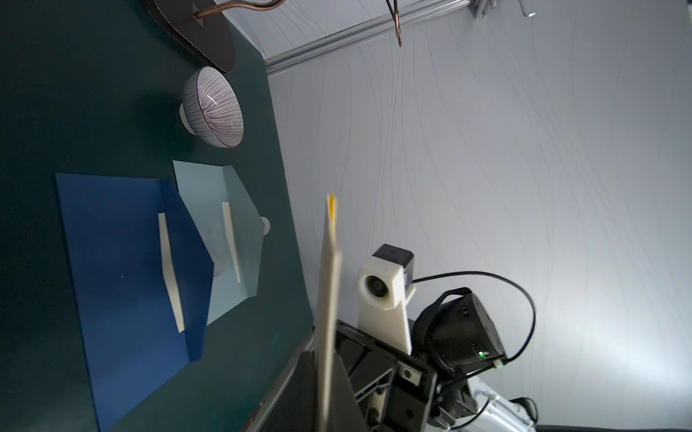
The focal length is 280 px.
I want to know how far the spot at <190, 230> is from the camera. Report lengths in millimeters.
322 millimeters.
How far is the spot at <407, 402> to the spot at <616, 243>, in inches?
28.2 inches.
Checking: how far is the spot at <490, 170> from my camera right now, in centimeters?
71.3 centimeters.
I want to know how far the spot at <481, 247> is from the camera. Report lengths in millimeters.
725 millimeters.
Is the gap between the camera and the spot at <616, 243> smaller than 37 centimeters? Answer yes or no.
No.
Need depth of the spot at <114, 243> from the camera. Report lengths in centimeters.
26.1 centimeters.
